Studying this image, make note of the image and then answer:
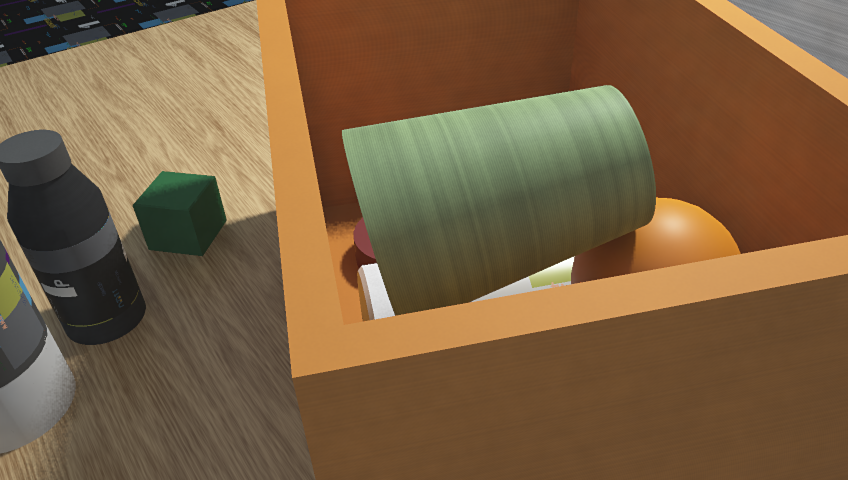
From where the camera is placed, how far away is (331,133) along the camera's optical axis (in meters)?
0.439

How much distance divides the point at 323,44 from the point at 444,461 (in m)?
0.287

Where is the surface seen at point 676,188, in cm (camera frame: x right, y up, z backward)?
(12.5, 2.5, -34.4)

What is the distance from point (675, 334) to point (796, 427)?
0.075 meters

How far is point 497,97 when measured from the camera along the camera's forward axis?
0.449 metres

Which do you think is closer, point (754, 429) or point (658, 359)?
point (658, 359)

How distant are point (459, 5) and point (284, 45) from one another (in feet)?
0.524

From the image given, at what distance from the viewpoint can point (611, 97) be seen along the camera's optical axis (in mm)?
218

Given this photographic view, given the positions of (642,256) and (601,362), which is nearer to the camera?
(601,362)

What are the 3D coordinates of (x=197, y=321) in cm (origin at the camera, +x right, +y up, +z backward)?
(-13.0, -4.7, -39.8)

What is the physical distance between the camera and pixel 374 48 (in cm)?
41.0

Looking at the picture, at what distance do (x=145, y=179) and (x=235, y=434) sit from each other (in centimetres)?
25.0

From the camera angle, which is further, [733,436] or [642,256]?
[642,256]

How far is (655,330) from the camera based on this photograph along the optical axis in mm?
165

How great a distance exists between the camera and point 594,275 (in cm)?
24.7

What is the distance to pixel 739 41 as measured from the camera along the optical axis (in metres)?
0.278

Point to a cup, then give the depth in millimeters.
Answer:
(498, 191), 204 millimeters

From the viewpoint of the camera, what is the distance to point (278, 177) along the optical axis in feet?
0.675
